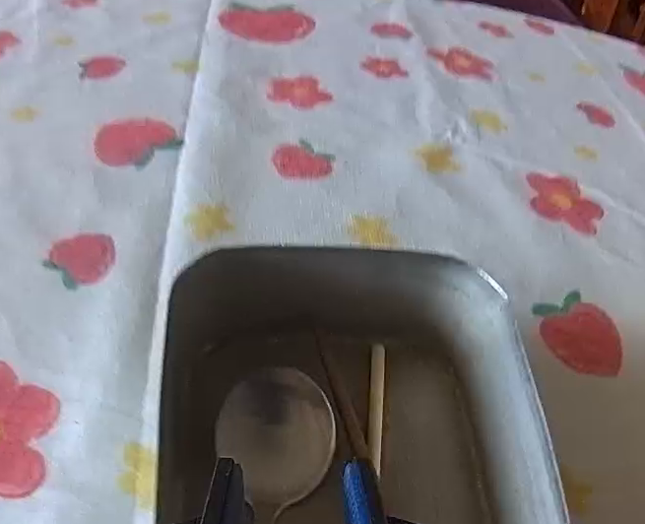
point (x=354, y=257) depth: 22.4cm
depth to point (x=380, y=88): 41.7cm
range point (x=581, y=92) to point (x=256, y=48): 27.3cm
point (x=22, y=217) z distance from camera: 28.7cm
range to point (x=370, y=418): 23.0cm
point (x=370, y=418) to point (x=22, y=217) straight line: 20.3cm
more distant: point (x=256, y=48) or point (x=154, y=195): point (x=256, y=48)
